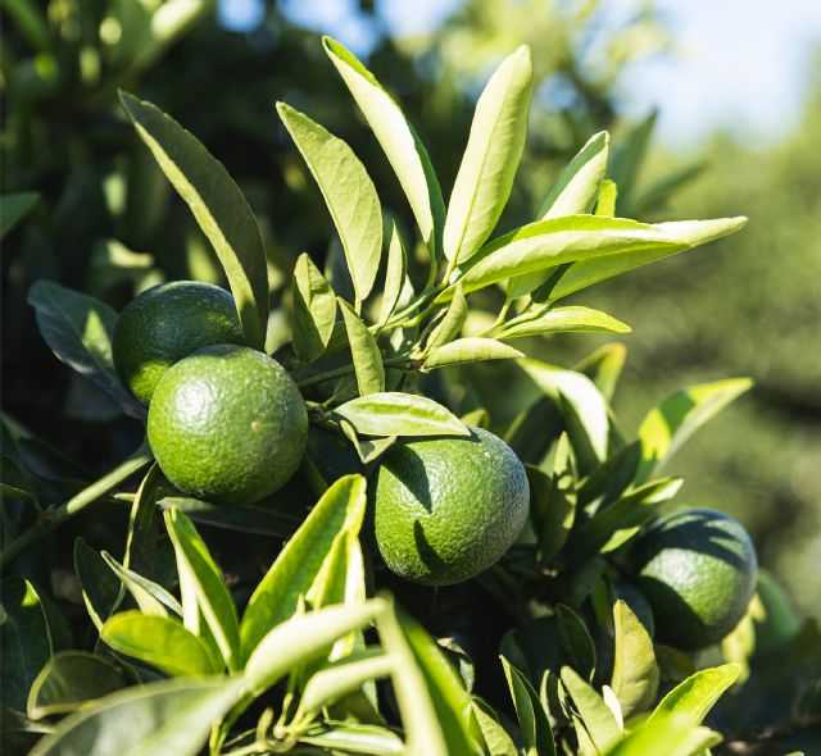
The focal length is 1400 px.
**Question:** Quick question, how long is the dark green leaf near (212, 210) in mm? No need to be exact. Number only.
**Answer:** 105

**Question:** How wide does the hand have to open to take the round green fruit near (227, 424) in mm? No need to be exact. Number only.
**Answer:** 58

**Question:** In this image, is the large green fruit in center near (448, 506) narrower than 36 millimetres? Yes or no?
**Answer:** no

